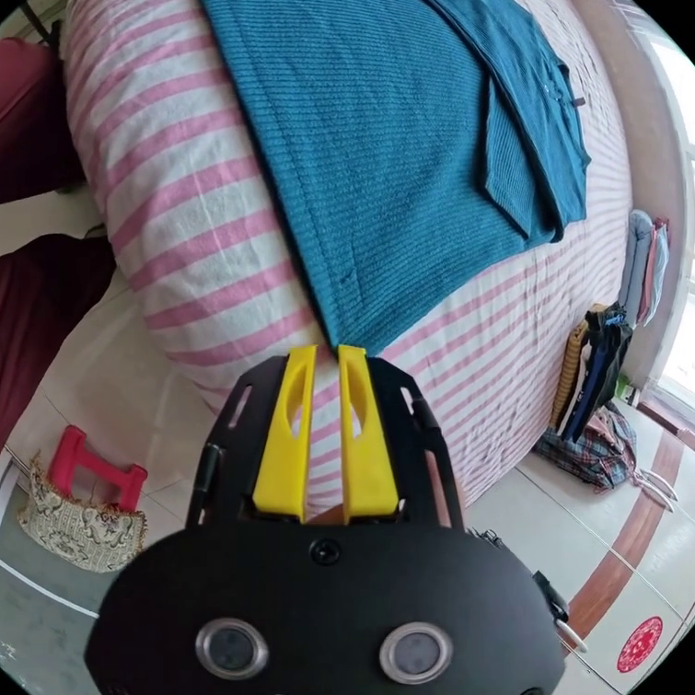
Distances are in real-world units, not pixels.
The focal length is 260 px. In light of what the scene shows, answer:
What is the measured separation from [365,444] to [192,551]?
0.055 m

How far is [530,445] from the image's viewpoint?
63.4 cm

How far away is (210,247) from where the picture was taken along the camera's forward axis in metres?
0.132

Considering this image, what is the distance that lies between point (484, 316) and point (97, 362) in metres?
1.005

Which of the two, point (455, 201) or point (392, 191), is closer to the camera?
point (392, 191)

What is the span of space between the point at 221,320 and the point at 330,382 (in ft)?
0.329

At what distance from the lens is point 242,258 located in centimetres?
14.4

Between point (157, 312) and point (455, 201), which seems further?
point (455, 201)

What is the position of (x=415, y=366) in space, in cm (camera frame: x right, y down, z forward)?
(7.1, 2.0, 26.6)

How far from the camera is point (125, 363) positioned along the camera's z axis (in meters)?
0.631

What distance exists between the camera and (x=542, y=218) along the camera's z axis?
0.289 metres

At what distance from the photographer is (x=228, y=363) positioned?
0.553 ft

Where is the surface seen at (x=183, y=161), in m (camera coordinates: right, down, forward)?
(-0.090, -0.106, 0.105)

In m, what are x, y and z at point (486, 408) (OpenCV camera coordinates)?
(0.226, 0.096, 0.380)

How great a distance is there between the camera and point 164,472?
82.7 centimetres

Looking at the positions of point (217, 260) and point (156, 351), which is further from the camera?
point (156, 351)

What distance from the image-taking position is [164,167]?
0.333 feet

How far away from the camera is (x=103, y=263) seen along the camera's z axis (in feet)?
1.090

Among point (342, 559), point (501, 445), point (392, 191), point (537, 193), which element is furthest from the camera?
point (501, 445)

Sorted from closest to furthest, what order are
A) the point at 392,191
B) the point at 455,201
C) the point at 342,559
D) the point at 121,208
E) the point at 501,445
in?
1. the point at 342,559
2. the point at 121,208
3. the point at 392,191
4. the point at 455,201
5. the point at 501,445

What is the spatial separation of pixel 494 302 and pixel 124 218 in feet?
1.239

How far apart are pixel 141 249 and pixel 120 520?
96.4 cm

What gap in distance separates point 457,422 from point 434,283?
0.223m
